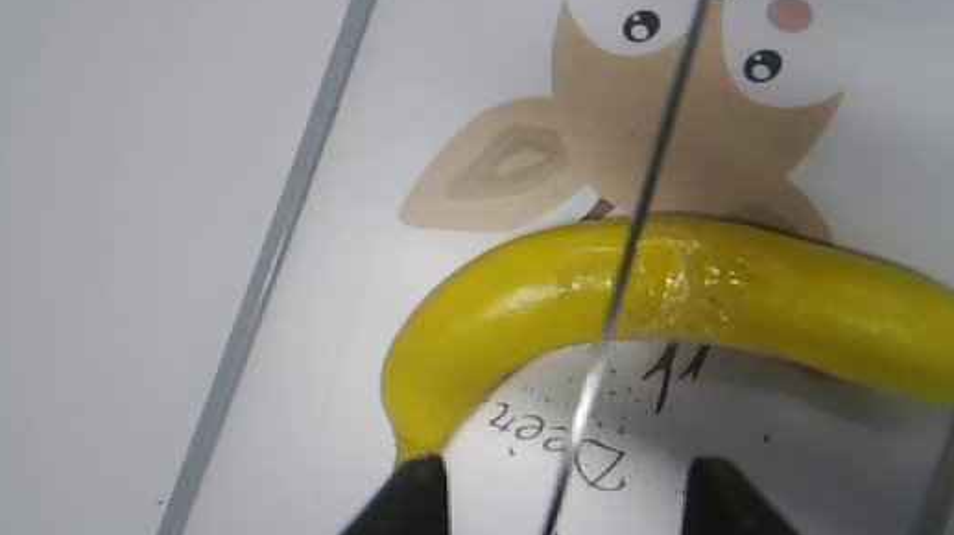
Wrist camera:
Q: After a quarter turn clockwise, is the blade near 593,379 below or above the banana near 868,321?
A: above
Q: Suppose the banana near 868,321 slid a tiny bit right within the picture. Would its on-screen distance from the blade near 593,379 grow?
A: yes
